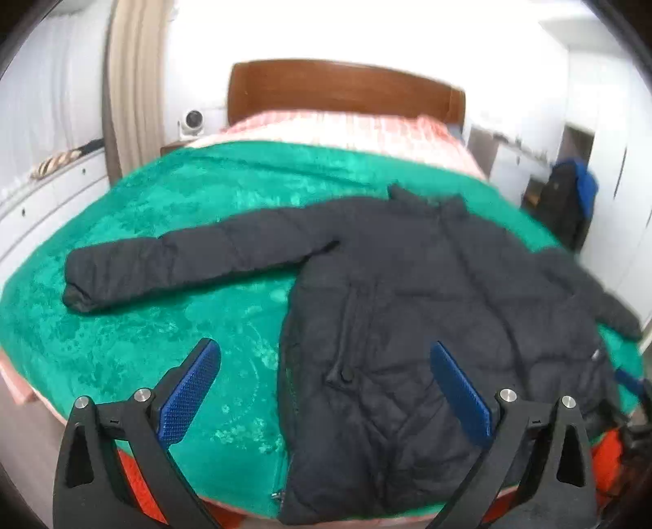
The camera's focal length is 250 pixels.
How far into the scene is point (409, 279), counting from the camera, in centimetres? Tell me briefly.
30.9 centimeters.
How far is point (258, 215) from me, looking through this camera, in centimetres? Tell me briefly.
Point (258, 215) sits about 42.4 centimeters away.
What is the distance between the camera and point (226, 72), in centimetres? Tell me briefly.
It's roughly 148.2 centimeters from the lens.
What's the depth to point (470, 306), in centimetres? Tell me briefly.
About 27.0 centimeters.
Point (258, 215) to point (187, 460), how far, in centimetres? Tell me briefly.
Somewhere around 38.0 centimeters.
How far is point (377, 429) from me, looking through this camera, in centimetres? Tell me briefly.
Maybe 16.8 centimeters.
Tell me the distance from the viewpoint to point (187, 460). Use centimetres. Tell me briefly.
Estimated at 14.4 centimeters.
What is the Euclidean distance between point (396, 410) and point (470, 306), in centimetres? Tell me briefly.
Looks like 16.9 centimeters.
